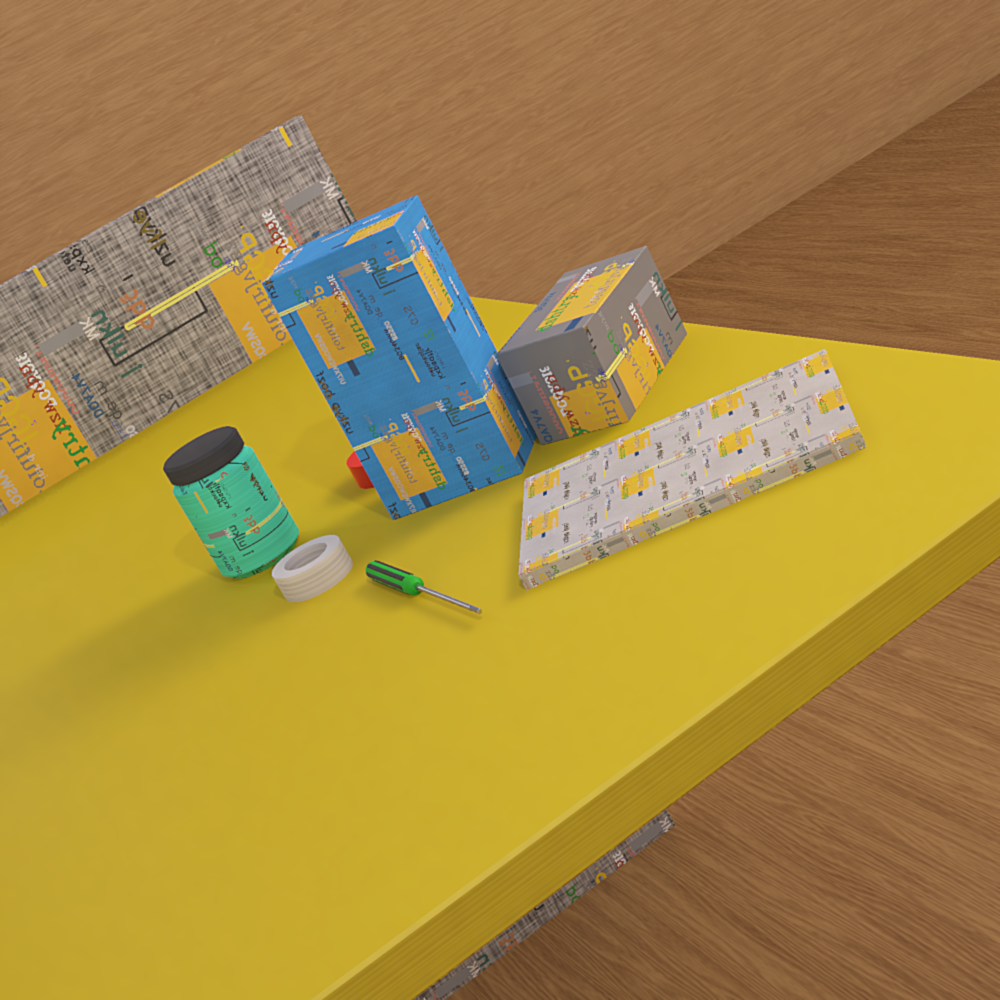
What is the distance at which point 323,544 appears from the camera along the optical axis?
1152mm

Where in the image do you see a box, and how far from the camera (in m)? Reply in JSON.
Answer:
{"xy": [402, 359], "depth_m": 1.126}

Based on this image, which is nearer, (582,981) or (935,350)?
(582,981)

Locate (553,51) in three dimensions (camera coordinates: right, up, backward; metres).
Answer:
(0.121, 1.018, -3.922)

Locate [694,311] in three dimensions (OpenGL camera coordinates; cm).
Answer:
(42.9, 41.6, -381.5)

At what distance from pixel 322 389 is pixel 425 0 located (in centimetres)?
284.0

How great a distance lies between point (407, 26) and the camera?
3.792m

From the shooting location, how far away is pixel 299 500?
132.1cm

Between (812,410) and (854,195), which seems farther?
(854,195)

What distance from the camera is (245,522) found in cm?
119.9

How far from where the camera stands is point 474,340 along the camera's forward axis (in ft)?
3.765

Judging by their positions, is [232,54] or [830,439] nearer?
[830,439]

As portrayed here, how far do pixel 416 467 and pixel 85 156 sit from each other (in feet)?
8.741

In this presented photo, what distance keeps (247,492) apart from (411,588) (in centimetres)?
20.5

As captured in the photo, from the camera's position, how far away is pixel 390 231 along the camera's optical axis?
1087 mm

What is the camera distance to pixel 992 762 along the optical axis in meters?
1.933

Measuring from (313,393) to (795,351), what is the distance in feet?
1.938

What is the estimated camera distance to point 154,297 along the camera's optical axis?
175.2cm
